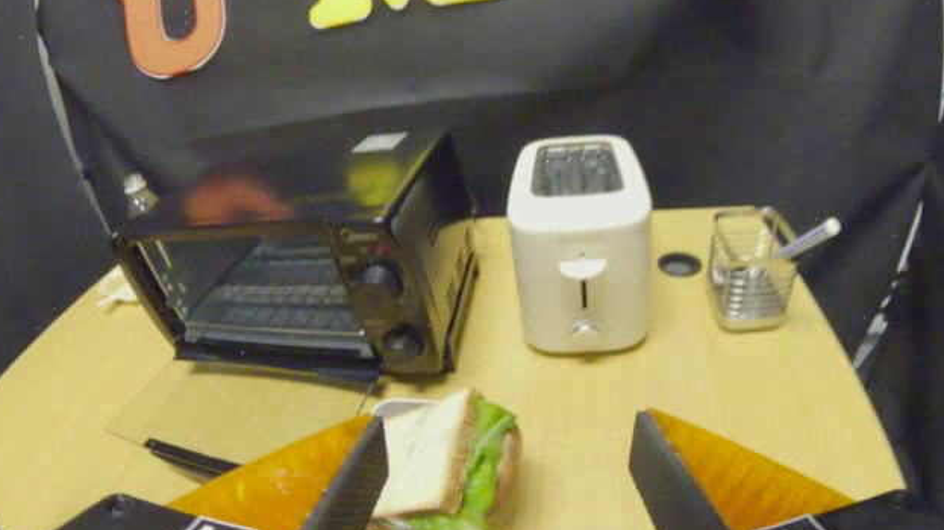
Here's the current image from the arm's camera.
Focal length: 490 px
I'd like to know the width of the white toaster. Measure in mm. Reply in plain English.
From the image, the width of the white toaster is estimated at 116 mm.

